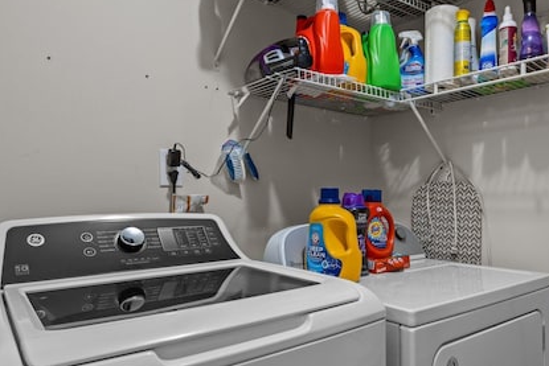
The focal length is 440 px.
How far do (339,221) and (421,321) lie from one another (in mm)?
514

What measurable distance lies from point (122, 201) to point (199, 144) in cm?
39

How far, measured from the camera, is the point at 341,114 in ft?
7.87

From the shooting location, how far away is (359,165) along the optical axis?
2.45 metres

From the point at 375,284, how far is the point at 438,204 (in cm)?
82

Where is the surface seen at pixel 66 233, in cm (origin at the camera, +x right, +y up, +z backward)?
(-59, -15, -132)

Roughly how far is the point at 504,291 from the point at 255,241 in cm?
109

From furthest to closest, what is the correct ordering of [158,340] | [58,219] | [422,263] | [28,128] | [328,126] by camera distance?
[328,126] > [422,263] > [28,128] > [58,219] > [158,340]

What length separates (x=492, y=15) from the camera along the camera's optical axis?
5.71 ft

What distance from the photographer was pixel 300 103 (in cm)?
221

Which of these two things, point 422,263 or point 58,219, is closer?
point 58,219

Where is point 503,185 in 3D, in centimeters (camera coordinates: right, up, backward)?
(104, -1, -187)

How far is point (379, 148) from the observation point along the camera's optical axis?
2484 millimetres

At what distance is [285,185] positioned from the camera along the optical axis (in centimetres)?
215

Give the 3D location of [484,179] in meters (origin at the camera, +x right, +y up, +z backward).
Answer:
(0.99, 0.02, -1.94)

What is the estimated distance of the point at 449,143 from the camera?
2100 mm

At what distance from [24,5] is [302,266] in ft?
4.28

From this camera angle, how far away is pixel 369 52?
1963mm

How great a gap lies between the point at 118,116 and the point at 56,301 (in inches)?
35.0

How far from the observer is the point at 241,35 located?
2.05 metres

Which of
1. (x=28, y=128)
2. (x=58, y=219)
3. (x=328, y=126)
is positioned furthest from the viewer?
(x=328, y=126)

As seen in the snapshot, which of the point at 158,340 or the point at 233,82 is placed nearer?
the point at 158,340
